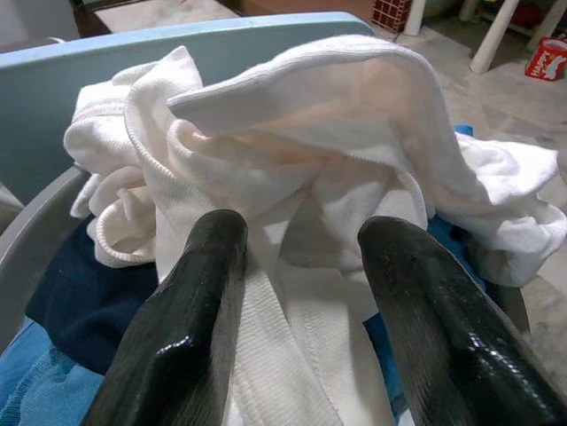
Question: How far does the spot at pixel [191, 154] lie from the point of view of this shot in centimeters?
Answer: 10.6 cm

Question: How far does the spot at pixel [371, 408] lie from the point of view of this shot in centimeters?
Answer: 11.3 cm

Question: how far between the spot at pixel [371, 408] and the spot at pixel [166, 251]
I need it in centimeters.
Answer: 8.3 cm

Question: The spot at pixel [392, 138] and the spot at pixel [34, 337]: which is further from the camera?
Answer: The spot at pixel [34, 337]

Question: Checking: how far is the spot at pixel [239, 29] from my camera right now in centimeters?
Answer: 29.5 cm

